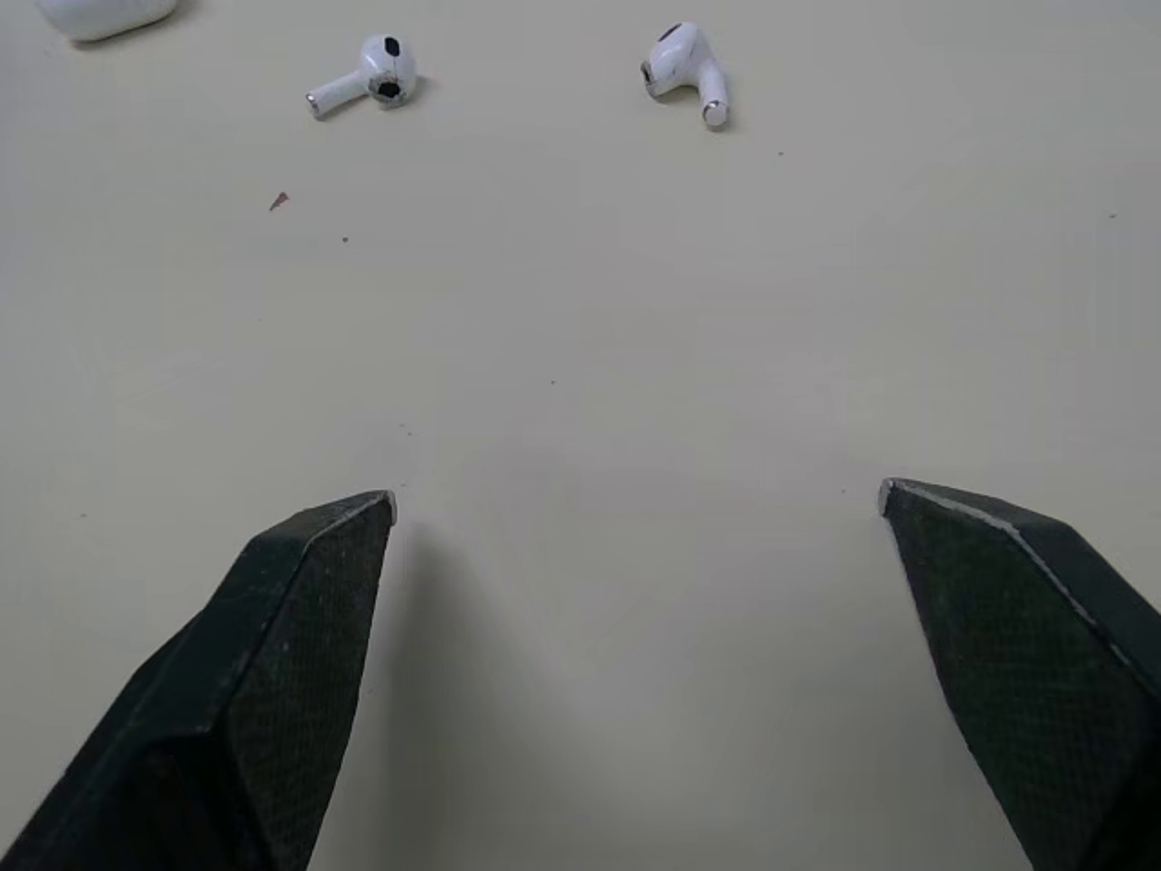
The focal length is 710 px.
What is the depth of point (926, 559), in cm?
8.8
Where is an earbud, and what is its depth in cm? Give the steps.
Pixel: (679, 62)
Edges: (655, 97), (718, 65)
Span in pixels = √((718 - 655)² + (97 - 65)²) = 71 px
Real span ≈ 1.6 cm
Distance = focal length × real span / span in pixels = 710 × 1.6 / 71 = 16.0 cm
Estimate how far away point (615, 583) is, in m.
0.110
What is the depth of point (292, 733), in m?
0.065
